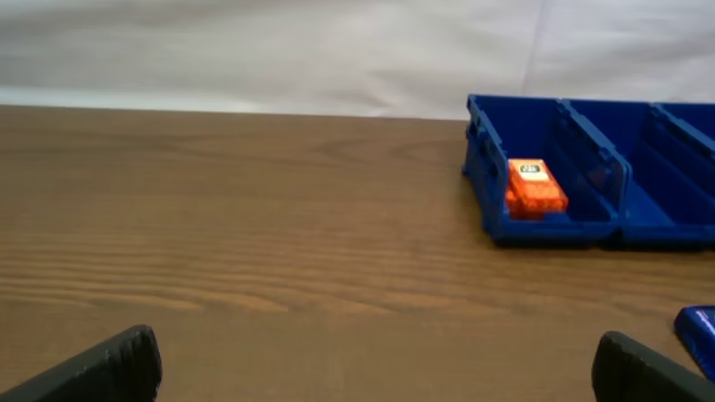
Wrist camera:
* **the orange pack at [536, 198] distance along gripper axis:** 10.7 inches.
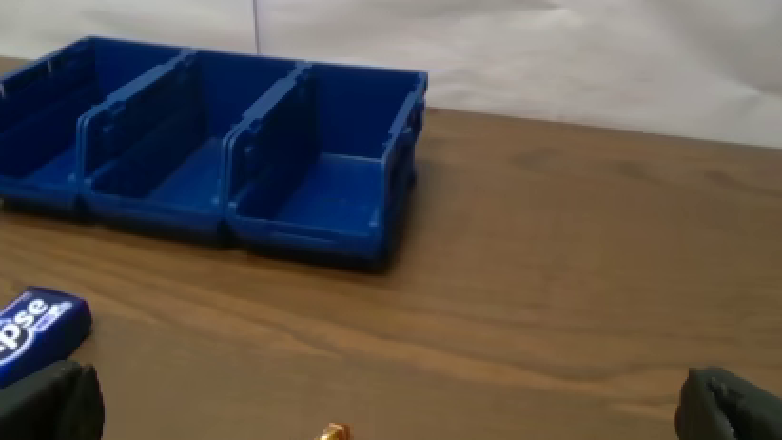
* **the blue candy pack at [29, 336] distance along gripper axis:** 5.9 inches.
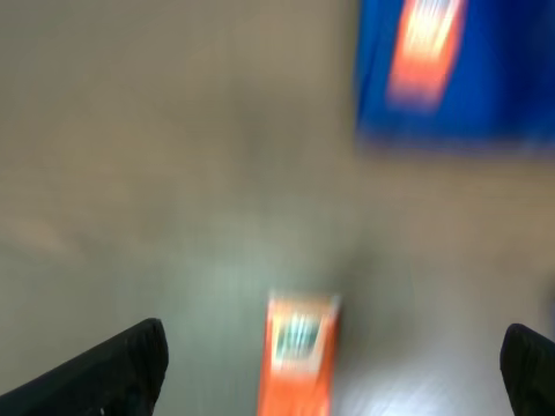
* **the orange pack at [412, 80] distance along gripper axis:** 7.6 inches.
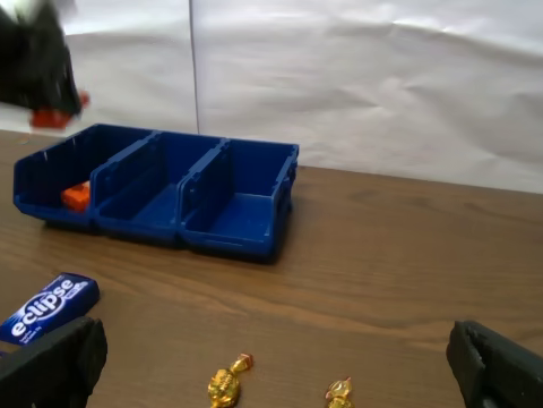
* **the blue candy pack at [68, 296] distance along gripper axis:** 6.1 inches.
